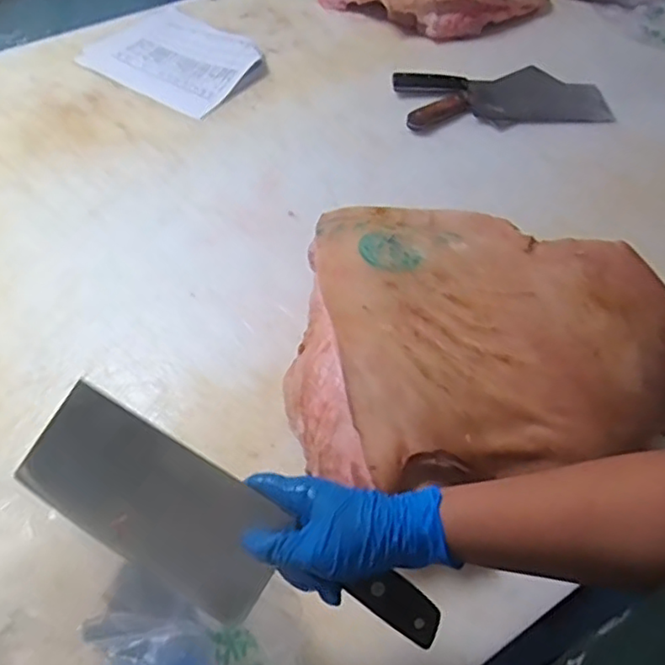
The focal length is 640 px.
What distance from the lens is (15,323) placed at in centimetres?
78.3

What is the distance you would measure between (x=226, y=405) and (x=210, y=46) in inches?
30.74

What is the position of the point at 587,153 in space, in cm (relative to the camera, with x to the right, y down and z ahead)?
(40.0, -28.2, 100.1)

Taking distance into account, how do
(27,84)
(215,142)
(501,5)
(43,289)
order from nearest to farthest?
(43,289) < (215,142) < (27,84) < (501,5)

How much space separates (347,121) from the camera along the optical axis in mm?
1059

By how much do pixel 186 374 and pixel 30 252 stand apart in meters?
0.308

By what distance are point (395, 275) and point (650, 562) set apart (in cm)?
36.8

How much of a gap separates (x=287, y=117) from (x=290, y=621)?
0.767m

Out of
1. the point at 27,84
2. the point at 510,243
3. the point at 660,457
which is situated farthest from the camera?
the point at 27,84

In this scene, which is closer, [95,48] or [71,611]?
[71,611]

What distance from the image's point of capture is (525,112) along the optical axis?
1068 millimetres

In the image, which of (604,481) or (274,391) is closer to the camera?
(604,481)

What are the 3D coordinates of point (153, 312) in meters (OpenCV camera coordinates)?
(-0.223, -0.025, 0.796)

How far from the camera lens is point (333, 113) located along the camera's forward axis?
3.500ft

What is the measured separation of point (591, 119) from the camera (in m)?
1.059

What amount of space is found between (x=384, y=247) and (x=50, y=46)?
2.958 feet

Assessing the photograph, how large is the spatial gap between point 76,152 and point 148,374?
17.86 inches

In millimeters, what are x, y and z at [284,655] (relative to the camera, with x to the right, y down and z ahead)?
(-40, 269, 551)

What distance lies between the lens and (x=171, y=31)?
1224 mm

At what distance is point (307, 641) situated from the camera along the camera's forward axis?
0.562 m

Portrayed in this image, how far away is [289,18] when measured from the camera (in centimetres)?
129.5

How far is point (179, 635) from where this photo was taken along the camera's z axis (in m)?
0.413

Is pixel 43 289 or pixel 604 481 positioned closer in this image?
pixel 604 481
